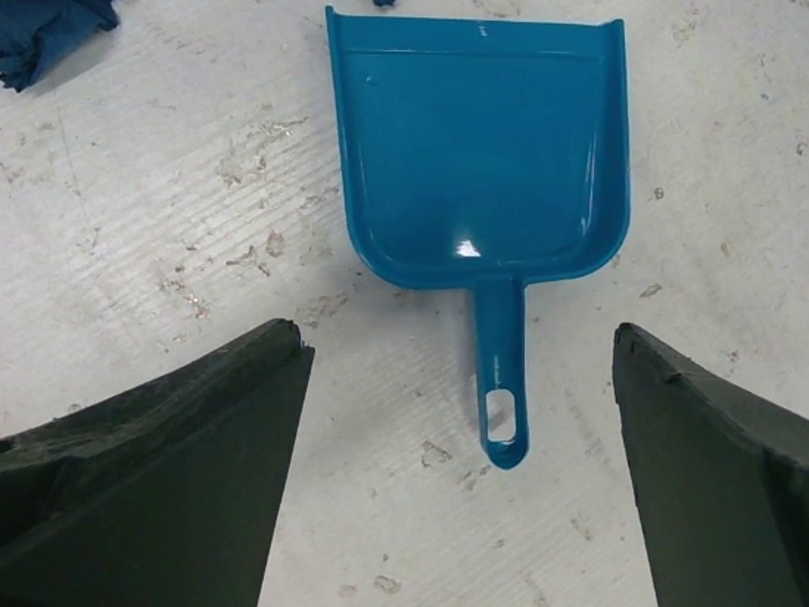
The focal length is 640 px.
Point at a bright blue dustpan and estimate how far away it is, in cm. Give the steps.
Pixel: (482, 102)
Opposite edges: (475, 20), (490, 458)
Size in the image = √((490 − 475)² + (458 − 20)²) = 438 px
Real size ≈ 18.1 cm
Depth = focal length × real size ÷ size in the image = 640 × 18.1 ÷ 438 = 26.4 cm
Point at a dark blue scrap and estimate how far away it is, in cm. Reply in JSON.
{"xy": [31, 16], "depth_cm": 22.1}
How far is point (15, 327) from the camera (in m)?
0.241
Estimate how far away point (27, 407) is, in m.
0.243
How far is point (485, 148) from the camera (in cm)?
27.3
